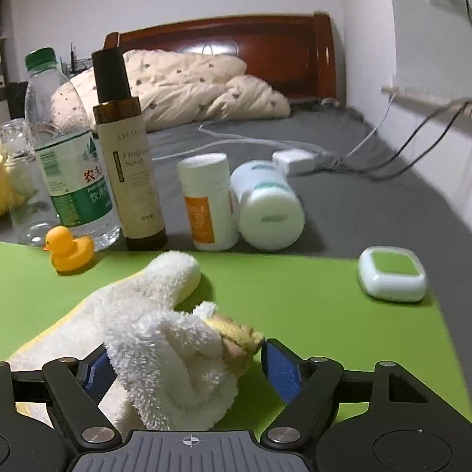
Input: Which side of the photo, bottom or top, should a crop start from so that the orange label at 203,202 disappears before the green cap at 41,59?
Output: bottom
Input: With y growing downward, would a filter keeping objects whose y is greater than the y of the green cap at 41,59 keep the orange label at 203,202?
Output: yes
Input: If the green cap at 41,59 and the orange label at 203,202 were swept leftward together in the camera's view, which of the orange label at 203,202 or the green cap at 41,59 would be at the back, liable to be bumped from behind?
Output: the orange label
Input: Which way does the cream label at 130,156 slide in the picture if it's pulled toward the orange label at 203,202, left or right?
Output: right
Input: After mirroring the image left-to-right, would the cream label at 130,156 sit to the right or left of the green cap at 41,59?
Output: left
